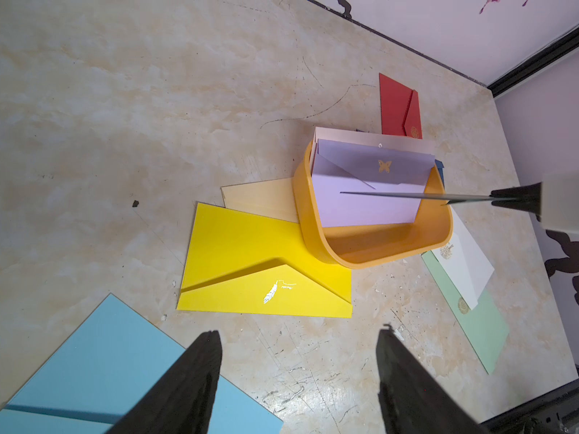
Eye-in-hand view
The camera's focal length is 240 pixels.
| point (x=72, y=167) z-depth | 25 cm |
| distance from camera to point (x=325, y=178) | 30 cm |
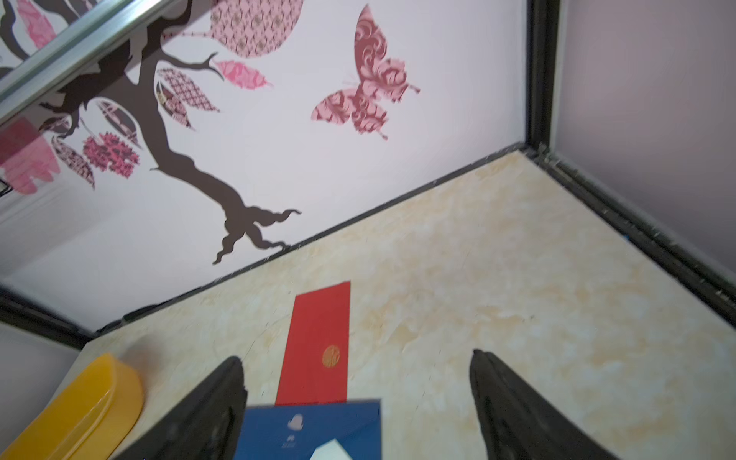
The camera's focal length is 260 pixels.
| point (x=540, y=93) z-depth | 44 cm |
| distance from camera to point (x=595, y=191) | 38 cm |
